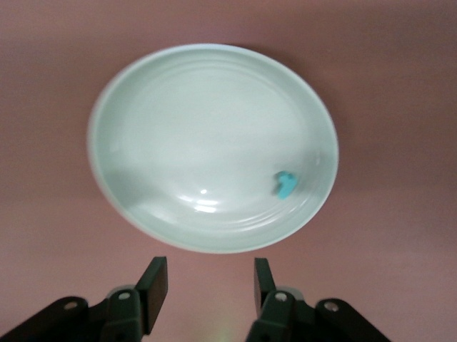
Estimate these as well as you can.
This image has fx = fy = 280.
- Which of right or left would make the claim 'the teal letter at pixel (286, 184) isn't on the gripper's ___' the truth, judging by the camera view?
- Left.
- Suppose the picture is rotated 270 degrees counterclockwise. Is the green plate at pixel (128, 92) then in the bottom or top half?
- Top.
